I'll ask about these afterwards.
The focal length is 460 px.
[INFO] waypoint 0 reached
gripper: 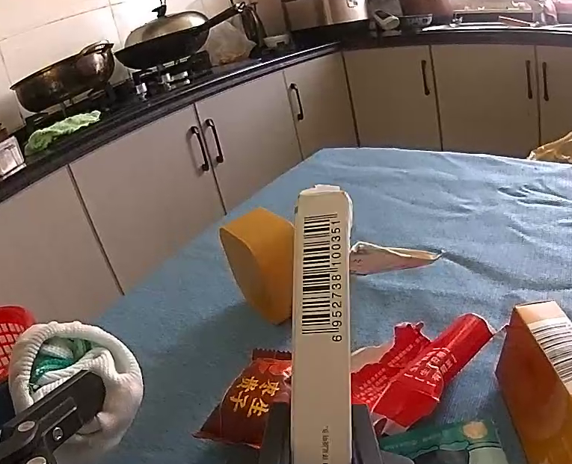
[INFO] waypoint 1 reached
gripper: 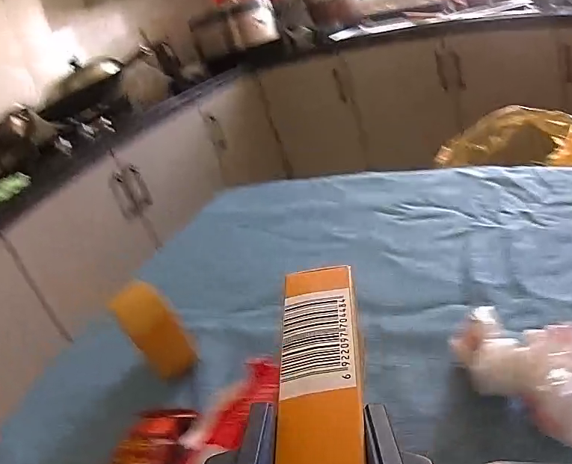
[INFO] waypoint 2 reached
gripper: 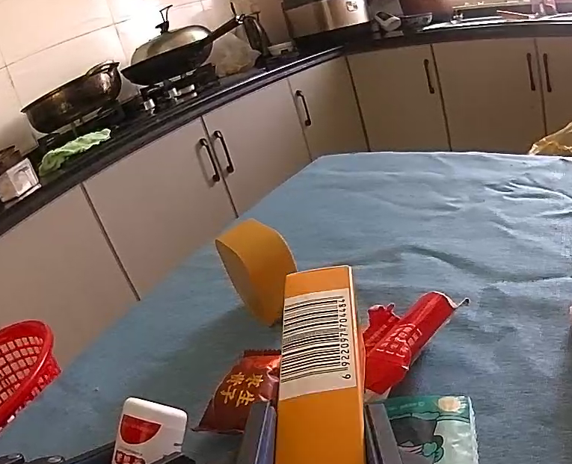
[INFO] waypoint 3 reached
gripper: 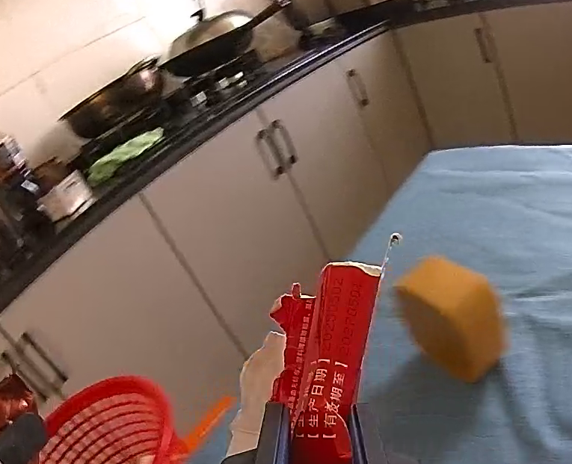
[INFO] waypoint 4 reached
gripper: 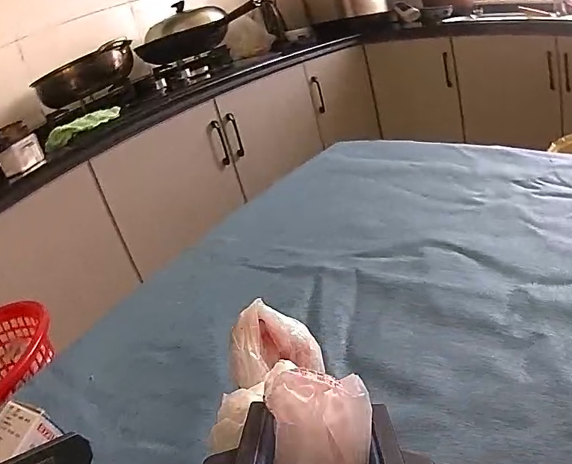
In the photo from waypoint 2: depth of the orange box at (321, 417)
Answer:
It's roughly 10.8 cm from the lens.
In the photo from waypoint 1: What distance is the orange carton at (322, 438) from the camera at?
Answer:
It's 9.8 cm away.
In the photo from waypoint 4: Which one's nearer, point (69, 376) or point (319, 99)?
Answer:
Point (69, 376) is the nearer one.
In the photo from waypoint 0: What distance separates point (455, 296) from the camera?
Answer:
Close to 28.1 cm.
